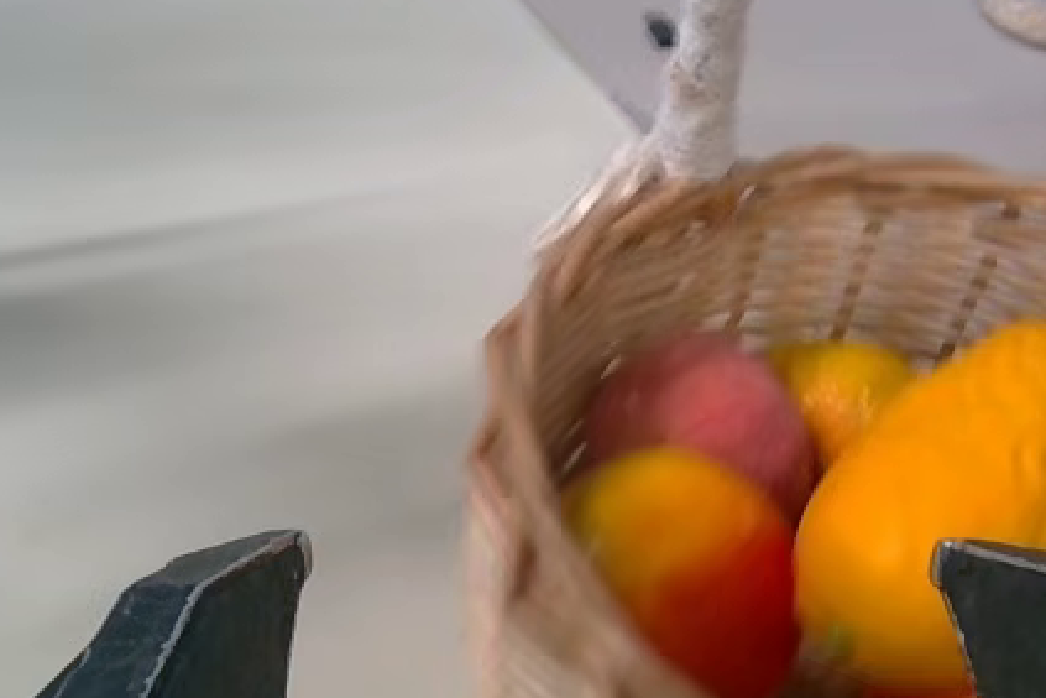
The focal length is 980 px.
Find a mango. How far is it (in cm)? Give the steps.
Location: (691, 545)
Edge pixels: (628, 456), (784, 679)
Apparent size = sqrt((784 - 628)**2 + (679 - 456)**2) = 272 px
Real size ~ 5.8 cm
Depth = focal length * real size / apparent size = 980 * 5.8 / 272 = 20.9 cm
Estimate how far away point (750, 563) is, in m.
0.204
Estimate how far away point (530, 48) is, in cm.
51.5
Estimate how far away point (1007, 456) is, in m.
0.193
